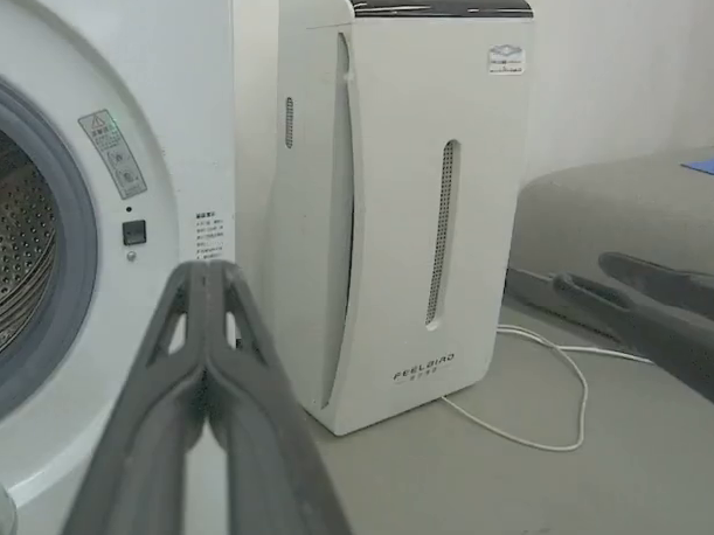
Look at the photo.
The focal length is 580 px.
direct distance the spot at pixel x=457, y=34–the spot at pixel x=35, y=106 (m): 0.65
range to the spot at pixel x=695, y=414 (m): 1.22
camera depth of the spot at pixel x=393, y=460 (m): 0.99
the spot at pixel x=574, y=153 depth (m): 1.75
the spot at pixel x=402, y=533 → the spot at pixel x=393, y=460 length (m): 0.15
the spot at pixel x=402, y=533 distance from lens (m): 0.85
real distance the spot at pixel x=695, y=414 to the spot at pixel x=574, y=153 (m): 0.79
